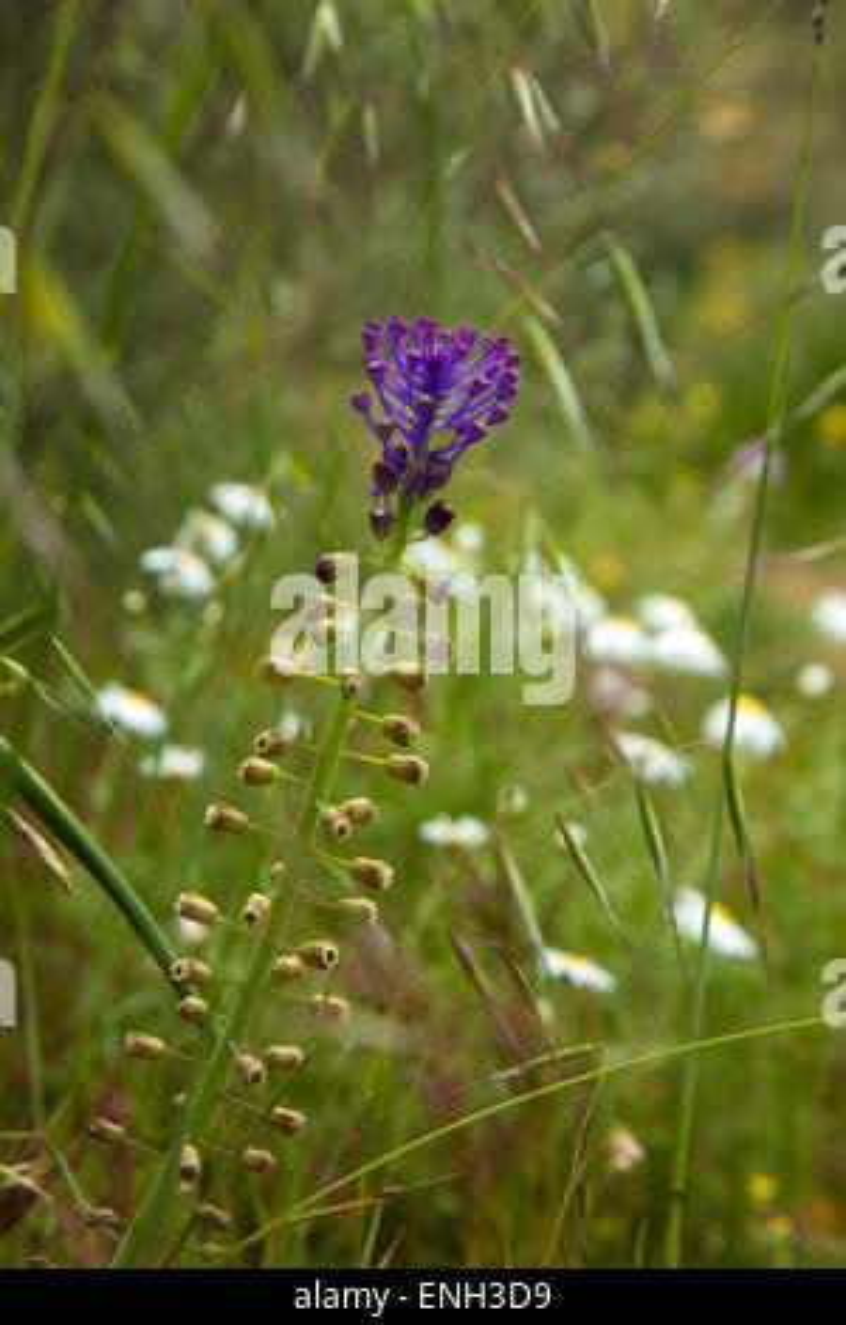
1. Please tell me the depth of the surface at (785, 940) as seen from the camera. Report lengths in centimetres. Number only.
68.2
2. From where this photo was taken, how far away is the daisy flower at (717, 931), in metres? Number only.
0.551
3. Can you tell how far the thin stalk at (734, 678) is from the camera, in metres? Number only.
0.361
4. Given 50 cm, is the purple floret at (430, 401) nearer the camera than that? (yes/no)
yes
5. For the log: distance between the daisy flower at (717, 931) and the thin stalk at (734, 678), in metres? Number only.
0.204
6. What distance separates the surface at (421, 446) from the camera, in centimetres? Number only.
34.1
